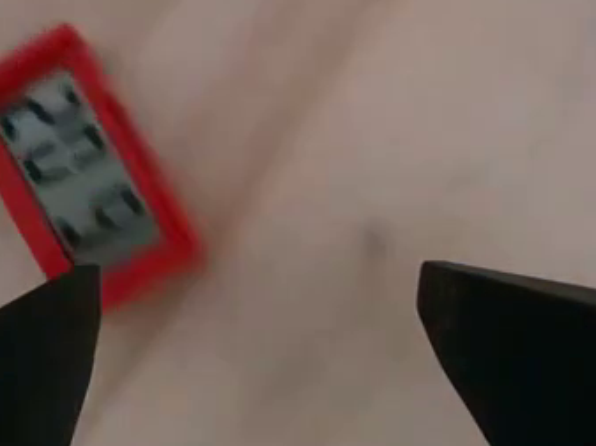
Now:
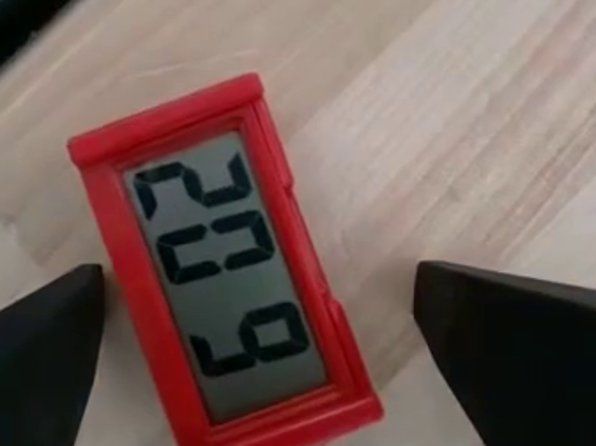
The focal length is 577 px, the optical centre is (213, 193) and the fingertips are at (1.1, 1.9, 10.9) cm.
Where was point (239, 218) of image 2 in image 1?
[78, 130]
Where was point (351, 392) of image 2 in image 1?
[178, 242]
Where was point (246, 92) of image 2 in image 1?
[62, 39]
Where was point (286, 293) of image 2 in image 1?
[121, 180]
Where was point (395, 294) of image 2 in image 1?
[210, 173]
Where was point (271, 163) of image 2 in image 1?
[92, 87]
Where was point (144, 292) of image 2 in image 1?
[19, 196]
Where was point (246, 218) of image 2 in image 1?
[83, 129]
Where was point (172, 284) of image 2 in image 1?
[38, 187]
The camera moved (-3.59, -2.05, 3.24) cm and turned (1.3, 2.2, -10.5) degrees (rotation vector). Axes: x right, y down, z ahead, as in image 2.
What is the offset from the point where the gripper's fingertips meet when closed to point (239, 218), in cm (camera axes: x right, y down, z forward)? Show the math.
In image 1: (78, 130)
Lens distortion: small
With the camera's turn undone = (78, 130) rotated by (-1.3, -2.2, 10.5) degrees = (68, 117)
Disparity in x = 68 - 239 = -171 px
Pixels from centre = 68 - 213 = -145 px
Depth = (focal length * move right - pixels from centre * move ahead) / disparity = (577 * (-3.59) - (-145) * 3.24) / (-171) = (-2071.43 - (-469.8)) / (-171) = -1601.63 / (-171) = 9.4 cm
Right of the camera = (x - centre x) * depth / focal length = (239 - 213) * 9.4 / 577 = 0.4 cm
Down from the camera = (y - centre y) * depth / focal length = (218 - 193) * 9.4 / 577 = 0.4 cm
From the fingertips = (right, down, depth) - fingertips = (0.4, 0.4, 9.4) - (1.1, 1.9, 10.9) = (-0.7, -1.5, -1.5) cm
Would the fingertips close on that exact spot? no
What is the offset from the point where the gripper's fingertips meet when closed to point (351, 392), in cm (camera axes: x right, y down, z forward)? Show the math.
In image 1: (178, 242)
Lens distortion: small
With the camera's turn undone = (178, 242) rotated by (-1.3, -2.2, 10.5) degrees = (146, 246)
Disparity in x = 146 - 351 = -205 px
Pixels from centre = 146 - 213 = -67 px
Depth = (focal length * move right - pixels from centre * move ahead) / disparity = (577 * (-3.59) - (-67) * 3.24) / (-205) = (-2071.43 - (-217.08)) / (-205) = -1854.35 / (-205) = 9.0 cm
Right of the camera = (x - centre x) * depth / focal length = (351 - 213) * 9.0 / 577 = 2.2 cm
Down from the camera = (y - centre y) * depth / focal length = (392 - 193) * 9.0 / 577 = 3.1 cm
From the fingertips = (right, down, depth) - fingertips = (2.2, 3.1, 9.0) - (1.1, 1.9, 10.9) = (1.1, 1.2, -1.9) cm
Would the fingertips close on that exact spot? yes
